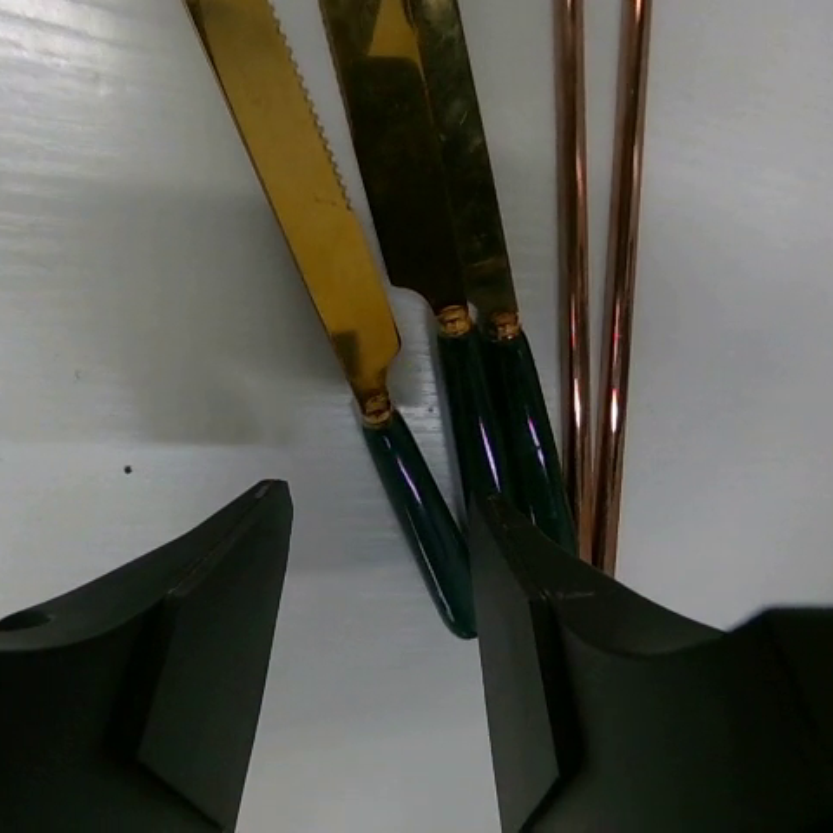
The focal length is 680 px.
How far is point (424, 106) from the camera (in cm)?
12.7
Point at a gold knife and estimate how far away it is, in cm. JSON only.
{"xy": [240, 30], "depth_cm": 11.4}
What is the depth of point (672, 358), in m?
0.18
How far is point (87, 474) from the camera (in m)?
0.15
